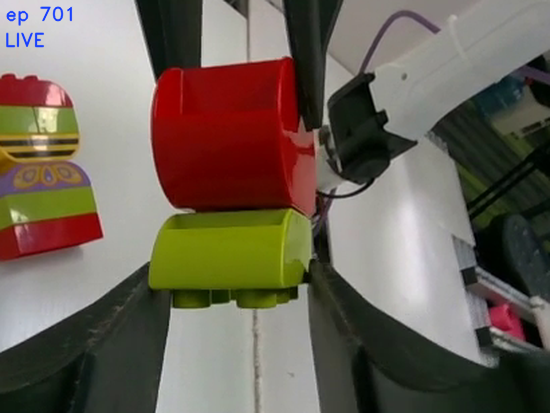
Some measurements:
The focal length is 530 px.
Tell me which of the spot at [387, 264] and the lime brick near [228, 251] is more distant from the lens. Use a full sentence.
Looking at the spot at [387, 264] and the lime brick near [228, 251], the one further back is the spot at [387, 264].

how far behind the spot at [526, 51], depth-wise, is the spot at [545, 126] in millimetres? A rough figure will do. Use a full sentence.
The depth of the spot at [545, 126] exceeds that of the spot at [526, 51] by 4502 millimeters.

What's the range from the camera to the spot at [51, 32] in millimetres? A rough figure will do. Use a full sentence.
From where the picture was taken, the spot at [51, 32] is about 443 millimeters away.

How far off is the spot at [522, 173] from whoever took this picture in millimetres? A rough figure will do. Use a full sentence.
From the viewpoint of this photo, the spot at [522, 173] is 3220 millimeters away.

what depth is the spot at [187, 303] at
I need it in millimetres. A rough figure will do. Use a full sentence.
In camera coordinates, the spot at [187, 303] has a depth of 119 millimeters.

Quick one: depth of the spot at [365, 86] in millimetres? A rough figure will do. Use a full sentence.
In camera coordinates, the spot at [365, 86] has a depth of 504 millimeters.

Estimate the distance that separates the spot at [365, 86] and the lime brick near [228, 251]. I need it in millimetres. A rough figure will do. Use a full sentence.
In the real scene, the spot at [365, 86] and the lime brick near [228, 251] are separated by 418 millimeters, point to point.

